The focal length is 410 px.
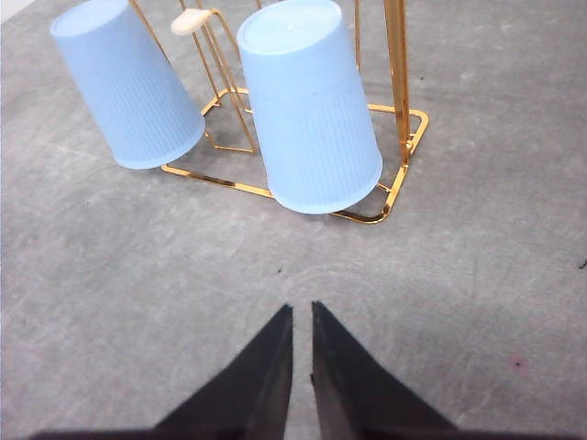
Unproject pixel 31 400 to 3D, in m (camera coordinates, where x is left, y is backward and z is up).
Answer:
(0.182, -0.279, -0.122)

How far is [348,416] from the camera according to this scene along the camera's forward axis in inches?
2.79

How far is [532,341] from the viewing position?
0.759 ft

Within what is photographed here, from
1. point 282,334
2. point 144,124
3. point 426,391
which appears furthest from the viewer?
point 144,124

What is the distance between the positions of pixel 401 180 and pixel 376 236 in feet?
0.174

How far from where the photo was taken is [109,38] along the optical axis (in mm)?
272

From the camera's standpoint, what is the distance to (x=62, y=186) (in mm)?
419

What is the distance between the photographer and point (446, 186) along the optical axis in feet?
1.015

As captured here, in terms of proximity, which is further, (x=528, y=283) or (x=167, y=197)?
(x=167, y=197)

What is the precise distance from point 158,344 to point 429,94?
30.5 cm

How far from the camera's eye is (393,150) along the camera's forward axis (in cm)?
34.4

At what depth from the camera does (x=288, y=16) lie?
21.8 centimetres

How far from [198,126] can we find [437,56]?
242mm

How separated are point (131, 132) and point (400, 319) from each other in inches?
9.23

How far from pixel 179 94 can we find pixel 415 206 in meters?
0.200

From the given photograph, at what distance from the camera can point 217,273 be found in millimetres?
308

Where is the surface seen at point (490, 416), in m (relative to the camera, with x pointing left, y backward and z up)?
(-0.097, -0.214, -0.102)

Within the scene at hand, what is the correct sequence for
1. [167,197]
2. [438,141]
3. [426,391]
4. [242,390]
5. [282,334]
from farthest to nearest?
[167,197], [438,141], [426,391], [282,334], [242,390]

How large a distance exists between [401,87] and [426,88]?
0.128 metres

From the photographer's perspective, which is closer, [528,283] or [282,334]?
[282,334]

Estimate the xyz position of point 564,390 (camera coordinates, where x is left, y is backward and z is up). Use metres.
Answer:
(-0.135, -0.213, -0.089)

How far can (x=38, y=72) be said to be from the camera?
1.962 ft

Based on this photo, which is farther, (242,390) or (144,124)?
(144,124)
